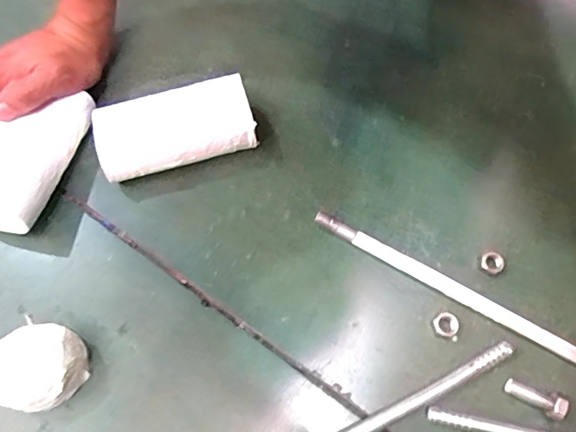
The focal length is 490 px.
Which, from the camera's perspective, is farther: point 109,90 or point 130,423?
point 109,90

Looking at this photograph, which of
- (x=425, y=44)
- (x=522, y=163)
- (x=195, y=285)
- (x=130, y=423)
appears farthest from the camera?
(x=425, y=44)

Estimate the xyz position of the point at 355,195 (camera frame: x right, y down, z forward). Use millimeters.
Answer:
(60, -19, 431)

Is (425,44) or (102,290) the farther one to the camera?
(425,44)

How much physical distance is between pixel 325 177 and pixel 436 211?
10.2cm

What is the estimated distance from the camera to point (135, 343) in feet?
1.255

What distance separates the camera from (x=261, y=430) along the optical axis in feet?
1.197

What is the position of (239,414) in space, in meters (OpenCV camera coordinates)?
(-0.036, 0.147, 0.369)

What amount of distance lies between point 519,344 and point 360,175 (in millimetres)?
188

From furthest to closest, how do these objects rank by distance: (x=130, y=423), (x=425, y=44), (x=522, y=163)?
1. (x=425, y=44)
2. (x=522, y=163)
3. (x=130, y=423)

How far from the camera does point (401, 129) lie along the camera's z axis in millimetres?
458

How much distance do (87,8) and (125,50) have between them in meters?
0.082

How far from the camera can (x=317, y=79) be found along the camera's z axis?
479mm

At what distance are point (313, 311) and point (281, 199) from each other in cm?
10.0

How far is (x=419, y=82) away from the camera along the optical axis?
0.477m

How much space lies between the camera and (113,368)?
37.4 centimetres

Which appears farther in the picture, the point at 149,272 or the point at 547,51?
the point at 547,51

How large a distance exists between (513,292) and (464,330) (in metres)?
0.055

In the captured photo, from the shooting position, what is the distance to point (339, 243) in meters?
0.412

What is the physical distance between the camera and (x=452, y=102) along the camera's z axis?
0.469 m

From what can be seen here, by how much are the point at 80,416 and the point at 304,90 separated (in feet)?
1.098

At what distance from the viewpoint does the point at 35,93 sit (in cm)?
39.2

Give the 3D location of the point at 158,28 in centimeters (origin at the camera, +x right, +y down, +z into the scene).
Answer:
(-13.5, -19.6, 50.4)
